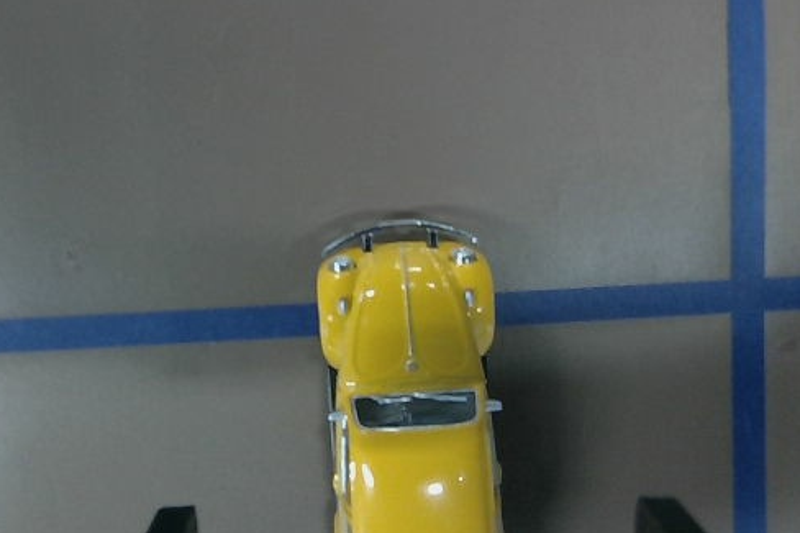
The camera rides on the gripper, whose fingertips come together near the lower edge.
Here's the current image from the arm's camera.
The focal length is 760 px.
* **fingers-to-yellow beetle car at [413, 468] vertical offset, gripper frame (cm):** up 0.2
* **fingers to the yellow beetle car at [413, 468] forward along the approach axis (cm):** 2.8
* **the yellow beetle car at [413, 468] left/right from fingers (cm):** right 0.3
